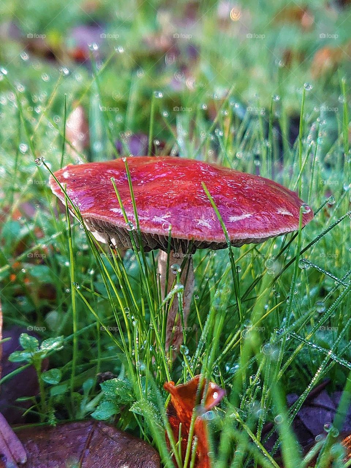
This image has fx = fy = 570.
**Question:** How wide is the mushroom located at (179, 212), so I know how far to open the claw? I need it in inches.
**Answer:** approx. 2.2 inches

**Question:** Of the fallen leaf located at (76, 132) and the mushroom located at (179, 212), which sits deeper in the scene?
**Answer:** the fallen leaf

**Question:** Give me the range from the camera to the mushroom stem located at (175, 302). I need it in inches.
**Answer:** approx. 5.7 inches

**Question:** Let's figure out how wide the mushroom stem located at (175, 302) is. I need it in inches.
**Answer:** approx. 0.3 inches

